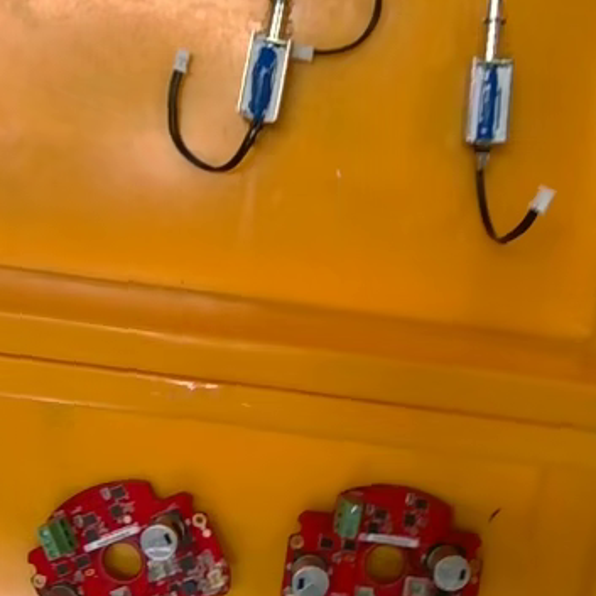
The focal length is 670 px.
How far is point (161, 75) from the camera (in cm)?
26.0
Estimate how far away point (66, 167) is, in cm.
27.0
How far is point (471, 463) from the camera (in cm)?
30.2
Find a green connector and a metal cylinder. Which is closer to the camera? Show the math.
Green connector: pixel (350, 512), depth ≈ 29.1 cm
Metal cylinder: pixel (279, 5), depth ≈ 24.4 cm
Depths: 24.4 < 29.1
Closer: metal cylinder
